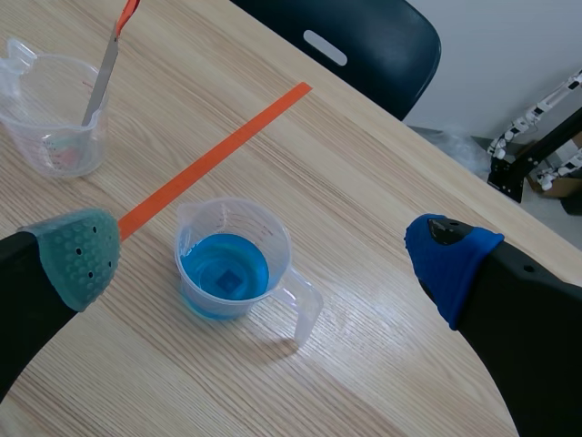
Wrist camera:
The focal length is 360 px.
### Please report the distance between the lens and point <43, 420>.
26.1 centimetres

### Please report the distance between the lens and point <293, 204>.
42.9 centimetres

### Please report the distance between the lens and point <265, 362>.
32.9 centimetres

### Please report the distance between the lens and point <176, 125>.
43.5 centimetres

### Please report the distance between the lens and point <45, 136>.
29.0 centimetres

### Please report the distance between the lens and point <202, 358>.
31.4 centimetres

